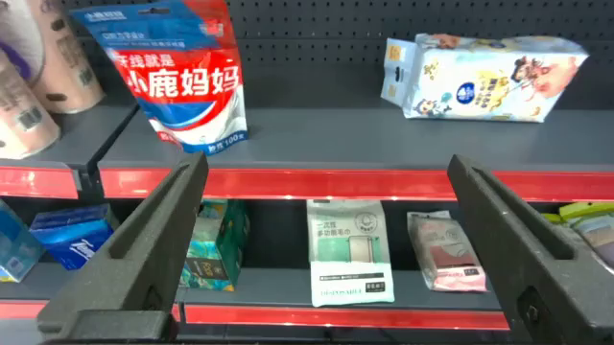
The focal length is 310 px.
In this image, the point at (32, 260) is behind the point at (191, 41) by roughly 56.4 cm.
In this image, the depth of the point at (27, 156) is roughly 44.2 cm.
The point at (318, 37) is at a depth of 60.7 cm.
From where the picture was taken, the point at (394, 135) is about 45.2 cm away.
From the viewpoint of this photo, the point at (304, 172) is 40.5 cm away.
